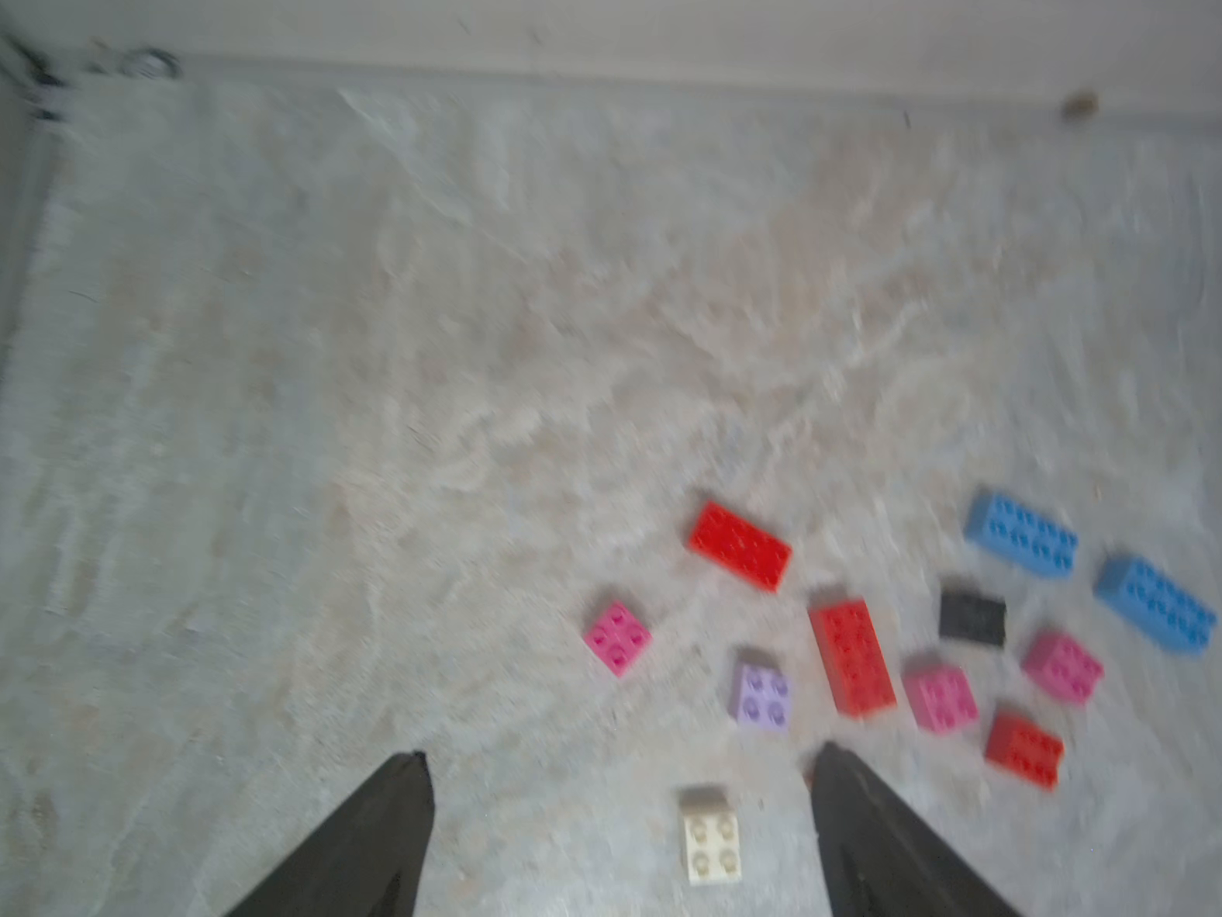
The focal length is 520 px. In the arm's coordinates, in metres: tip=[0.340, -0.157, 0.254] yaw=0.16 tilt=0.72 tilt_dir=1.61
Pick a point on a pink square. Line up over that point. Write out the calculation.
Pink square: at (1061, 666)
Going straight down, the gripper lands at: (584, 657)
Error right in the image ≈ 0.306 m
Error up in the image ≈ -0.006 m
Image right, in the arm's axes = (cos(yaw), sin(yaw)) = (cos(0.16), sin(0.16)) = (0.987, 0.159)
Image up, in the arm's axes = (-sin(yaw), cos(yaw)) = (-0.159, 0.987)
Move = error right × image right + error up × image up = 0.306 × (0.987, 0.159) + (-0.006) × (-0.159, 0.987) = (0.303, 0.043) m
New position = tip + move = (0.340, -0.157) + (0.303, 0.043) = (0.643, -0.114) m
Distance to move = √(0.303² + 0.043²) = 0.306 m
Lined up before moving (within 0.02 m)? 0.306 ≥ 0.02, so no
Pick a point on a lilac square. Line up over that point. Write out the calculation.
Lilac square: at (761, 692)
Going straight down, the gripper lands at: (584, 657)
Error right in the image ≈ 0.108 m
Error up in the image ≈ -0.019 m
Image right, in the arm's axes = (cos(yaw), sin(yaw)) = (cos(0.16), sin(0.16)) = (0.987, 0.159)
Image up, in the arm's axes = (-sin(yaw), cos(yaw)) = (-0.159, 0.987)
Move = error right × image right + error up × image up = 0.108 × (0.987, 0.159) + (-0.019) × (-0.159, 0.987) = (0.110, -0.002) m
New position = tip + move = (0.340, -0.157) + (0.110, -0.002) = (0.450, -0.159) m
Distance to move = √(0.110² + (-0.002)²) = 0.110 m
Lined up before moving (within 0.02 m)? 0.110 ≥ 0.02, so no
